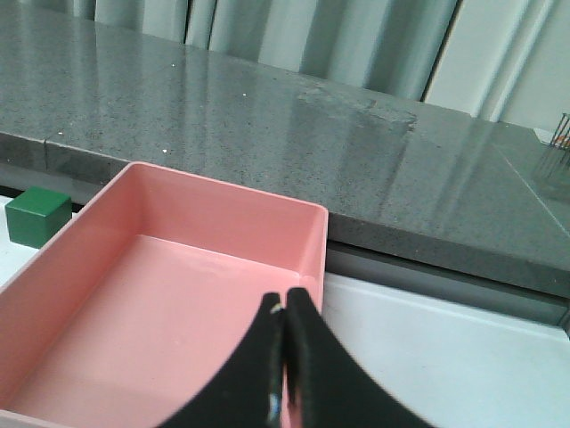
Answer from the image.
Where along the depth axis is the pink bin at (x=223, y=192), counting from the camera? Tell me briefly.

That's 51.8 cm.

Where along the depth axis is the spot at pixel (x=303, y=134), counting from the camera? Tell me briefly.

That's 74.6 cm.

Where along the depth axis is the spot at pixel (x=373, y=277), counting from the camera? Tell me briefly.

That's 58.1 cm.

Where along the depth axis is the spot at pixel (x=359, y=56), counting from the camera? Tell me briefly.

That's 110.3 cm.

Where along the depth axis is the spot at pixel (x=410, y=307), counting from the camera? Tell me briefly.

That's 55.8 cm.

Where along the depth axis is the spot at pixel (x=76, y=167), counting from the camera? Tell me briefly.

That's 54.6 cm.

distance from camera to the spot at pixel (x=486, y=325)? Tell me briefly.

That's 55.9 cm.

